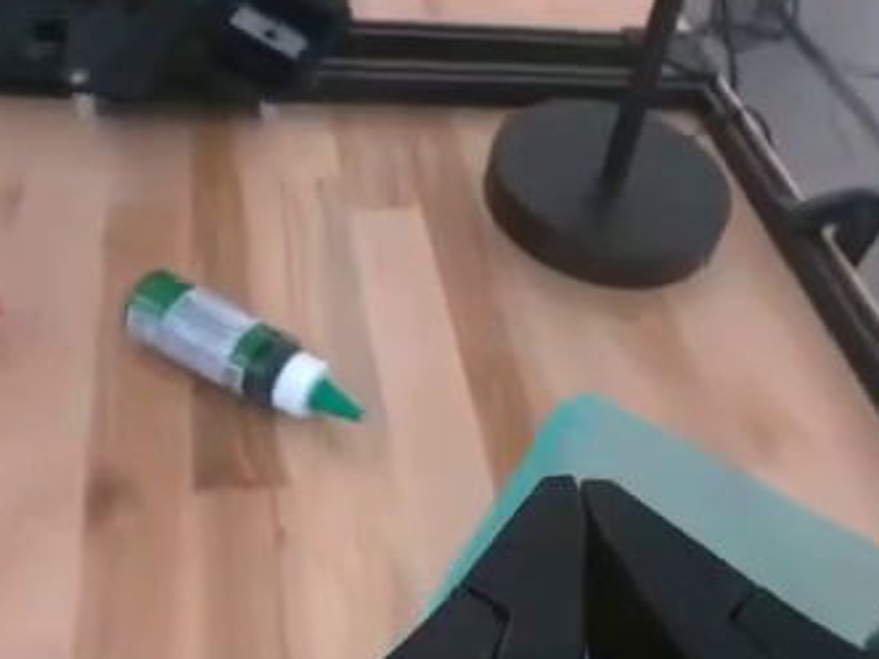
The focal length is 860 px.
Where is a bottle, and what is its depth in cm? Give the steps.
Location: (189, 321)
Endpoints: (132, 297), (362, 412)
Apparent size = sqrt((362 - 132)^2 + (412 - 297)^2) = 257 px
Real size ≈ 11.7 cm
Distance = focal length * real size / apparent size = 860 * 11.7 / 257 = 39.2 cm
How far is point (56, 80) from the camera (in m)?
0.51
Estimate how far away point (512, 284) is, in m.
0.49
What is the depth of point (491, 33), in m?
0.63
